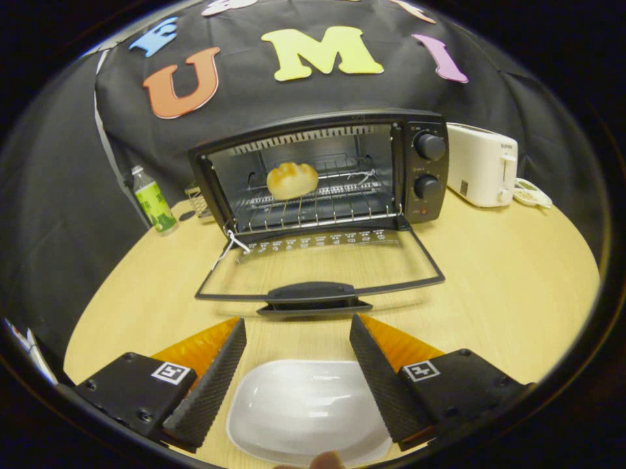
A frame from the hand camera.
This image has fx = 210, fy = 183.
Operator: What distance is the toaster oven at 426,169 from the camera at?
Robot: 0.228 m
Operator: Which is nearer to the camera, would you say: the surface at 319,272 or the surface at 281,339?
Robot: the surface at 281,339
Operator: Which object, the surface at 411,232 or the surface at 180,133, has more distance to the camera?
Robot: the surface at 180,133
